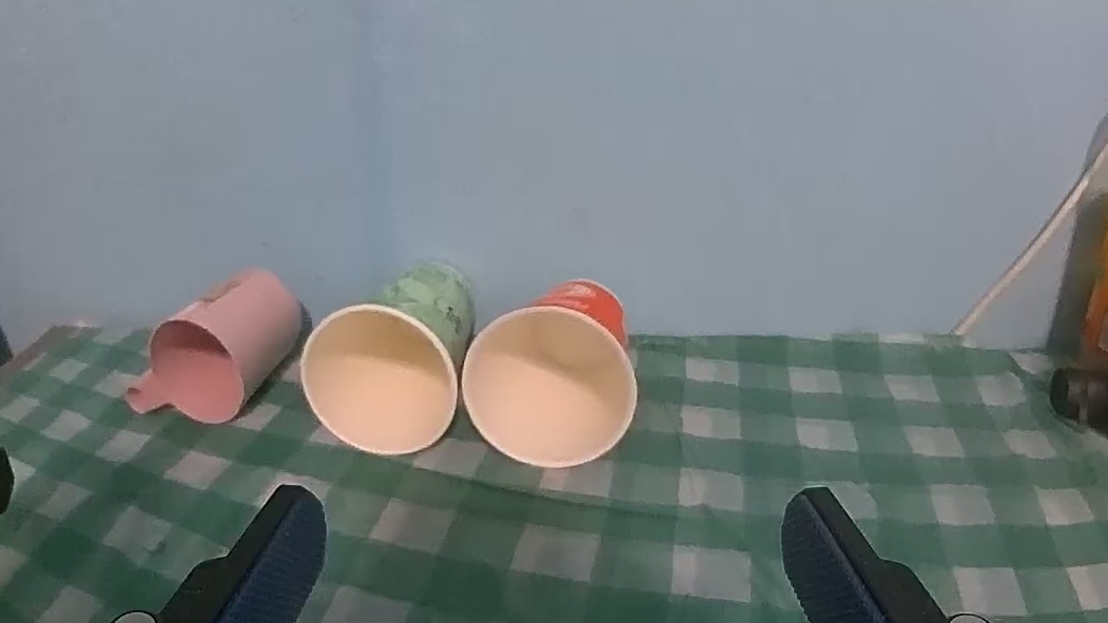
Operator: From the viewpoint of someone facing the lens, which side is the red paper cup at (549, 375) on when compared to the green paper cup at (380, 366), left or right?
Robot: Left
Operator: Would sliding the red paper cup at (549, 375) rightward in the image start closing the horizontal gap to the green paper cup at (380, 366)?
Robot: No
